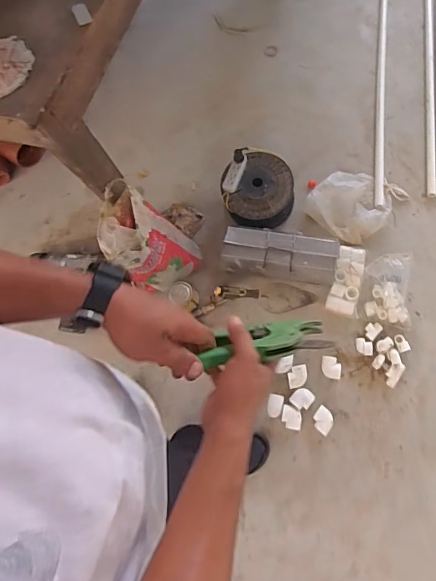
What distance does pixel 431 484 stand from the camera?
130.5 centimetres

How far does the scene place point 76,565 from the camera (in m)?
0.37

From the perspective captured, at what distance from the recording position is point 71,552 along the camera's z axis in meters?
0.36

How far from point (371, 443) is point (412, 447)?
0.12m

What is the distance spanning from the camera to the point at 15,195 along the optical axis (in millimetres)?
1714

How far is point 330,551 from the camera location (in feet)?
4.38

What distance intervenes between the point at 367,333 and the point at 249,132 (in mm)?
906

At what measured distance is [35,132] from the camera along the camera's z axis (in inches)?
37.13

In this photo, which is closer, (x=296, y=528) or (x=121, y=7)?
(x=121, y=7)

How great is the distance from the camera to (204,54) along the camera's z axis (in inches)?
70.02

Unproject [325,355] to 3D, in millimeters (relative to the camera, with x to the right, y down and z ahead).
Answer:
(345, 173, 1381)

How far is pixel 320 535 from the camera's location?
1359mm

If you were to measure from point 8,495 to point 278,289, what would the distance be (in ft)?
3.88

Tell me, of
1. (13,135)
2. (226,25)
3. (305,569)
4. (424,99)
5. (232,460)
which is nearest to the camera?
(232,460)

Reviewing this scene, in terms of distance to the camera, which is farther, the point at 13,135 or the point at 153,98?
the point at 153,98

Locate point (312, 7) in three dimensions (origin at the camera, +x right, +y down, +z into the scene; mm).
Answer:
(437, -1343, 1725)

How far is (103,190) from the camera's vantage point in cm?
120.7

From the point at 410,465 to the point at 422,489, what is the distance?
63 mm

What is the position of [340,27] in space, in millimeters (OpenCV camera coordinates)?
(554, -1205, 1663)

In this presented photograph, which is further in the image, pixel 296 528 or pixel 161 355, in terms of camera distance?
pixel 296 528

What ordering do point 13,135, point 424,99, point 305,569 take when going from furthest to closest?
point 424,99 > point 305,569 > point 13,135

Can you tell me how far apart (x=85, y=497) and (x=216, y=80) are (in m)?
1.74

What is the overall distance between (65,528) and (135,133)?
1.65 m
